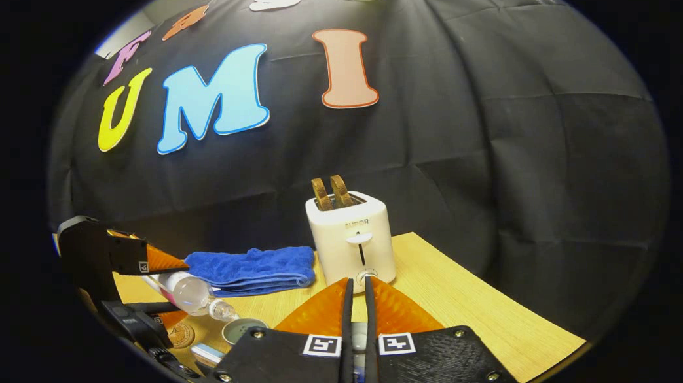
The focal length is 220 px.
Between point [260, 276] and point [367, 157], what's closest to the camera? Answer in a sentence. Answer: Of point [260, 276] and point [367, 157], the camera is closer to point [260, 276].
Which lies at a shorter distance from the camera: point [502, 251] or point [190, 225]? Answer in a sentence. Answer: When point [502, 251] and point [190, 225] are compared by distance to the camera, the closer is point [502, 251].
Find out if point [226, 92] is farther than 27 inches from the camera
(Y/N) Answer: N.
Range to point [473, 143]? (in inches) Roughly is fine. Tell me briefly. Answer: From the lens, point [473, 143] is about 17 inches away.
What distance is point [470, 141] from the camera at? (in inches) Roughly is fine. Answer in a sentence. Answer: Seen from the camera, point [470, 141] lies at a depth of 17 inches.
